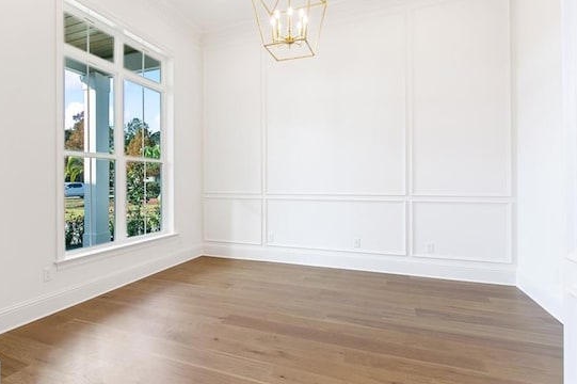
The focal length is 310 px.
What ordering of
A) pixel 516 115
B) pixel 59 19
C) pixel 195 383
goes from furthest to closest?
pixel 516 115, pixel 59 19, pixel 195 383

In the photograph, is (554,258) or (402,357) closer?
(402,357)

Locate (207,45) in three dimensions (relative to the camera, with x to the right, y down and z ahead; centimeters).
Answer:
(-126, -227, 468)

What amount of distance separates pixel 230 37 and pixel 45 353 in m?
4.32

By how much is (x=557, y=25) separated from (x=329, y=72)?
2265 mm

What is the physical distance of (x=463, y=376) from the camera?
6.15 feet

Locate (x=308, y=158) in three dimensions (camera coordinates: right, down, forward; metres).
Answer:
(0.27, -0.47, 4.31)

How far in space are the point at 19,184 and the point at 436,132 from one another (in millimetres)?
4187

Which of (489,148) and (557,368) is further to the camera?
(489,148)

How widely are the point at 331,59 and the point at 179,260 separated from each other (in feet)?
11.3

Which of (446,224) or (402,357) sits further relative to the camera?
(446,224)

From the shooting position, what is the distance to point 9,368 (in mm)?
1766

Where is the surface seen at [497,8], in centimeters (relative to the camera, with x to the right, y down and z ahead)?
(230, -203, 353)

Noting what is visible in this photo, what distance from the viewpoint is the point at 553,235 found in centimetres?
281

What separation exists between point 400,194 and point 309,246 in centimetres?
137

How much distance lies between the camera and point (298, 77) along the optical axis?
4315mm

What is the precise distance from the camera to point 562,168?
104 inches

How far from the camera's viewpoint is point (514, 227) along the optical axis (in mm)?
3552

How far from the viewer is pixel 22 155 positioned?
7.71ft

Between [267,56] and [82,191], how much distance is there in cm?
300

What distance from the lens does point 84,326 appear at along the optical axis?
92.2 inches

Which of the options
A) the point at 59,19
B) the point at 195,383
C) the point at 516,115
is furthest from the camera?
the point at 516,115

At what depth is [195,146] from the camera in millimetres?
4639
